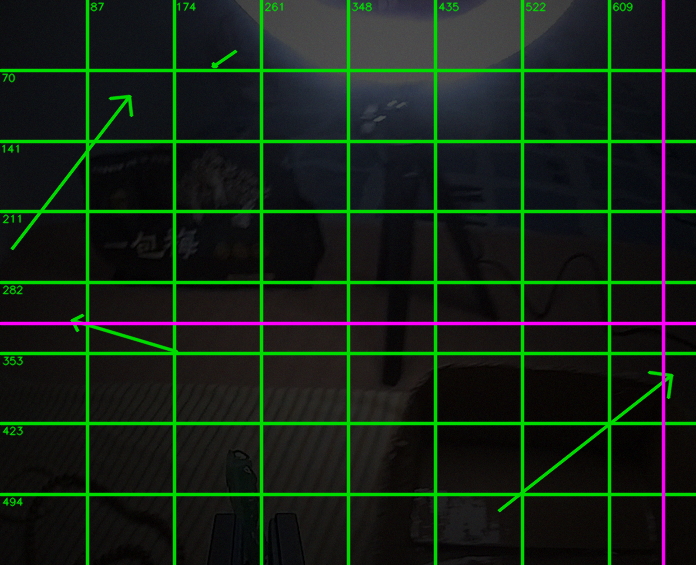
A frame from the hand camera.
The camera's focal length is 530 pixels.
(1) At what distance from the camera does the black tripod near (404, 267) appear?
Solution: 387 mm, roughly.
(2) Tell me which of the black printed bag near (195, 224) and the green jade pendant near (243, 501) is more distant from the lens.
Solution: The black printed bag, I'd say.
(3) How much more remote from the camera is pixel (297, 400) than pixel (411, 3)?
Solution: Just about 88 mm.
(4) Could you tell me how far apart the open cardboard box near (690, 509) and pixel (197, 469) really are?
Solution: That's roughly 315 mm.
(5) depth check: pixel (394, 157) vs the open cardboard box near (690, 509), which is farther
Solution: That's pixel (394, 157).
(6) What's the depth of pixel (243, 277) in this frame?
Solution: The camera is 510 mm from pixel (243, 277).
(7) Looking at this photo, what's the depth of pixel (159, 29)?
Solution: 942 mm.
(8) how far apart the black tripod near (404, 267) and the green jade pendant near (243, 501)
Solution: Around 286 mm, point to point.
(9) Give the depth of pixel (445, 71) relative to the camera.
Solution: It's about 309 mm away.
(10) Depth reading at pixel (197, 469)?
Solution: 336 mm, roughly.
